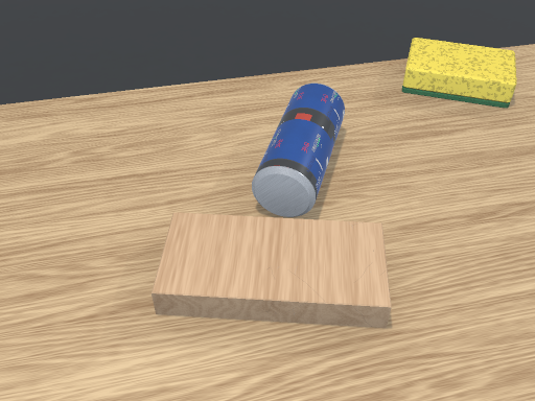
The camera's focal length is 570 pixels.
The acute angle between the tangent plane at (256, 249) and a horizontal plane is 0 deg.
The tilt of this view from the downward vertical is 47 deg.
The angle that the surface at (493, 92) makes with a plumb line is 0 deg.
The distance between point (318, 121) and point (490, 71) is 8.7 inches.
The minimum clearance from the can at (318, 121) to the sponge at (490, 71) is 4.1 inches.
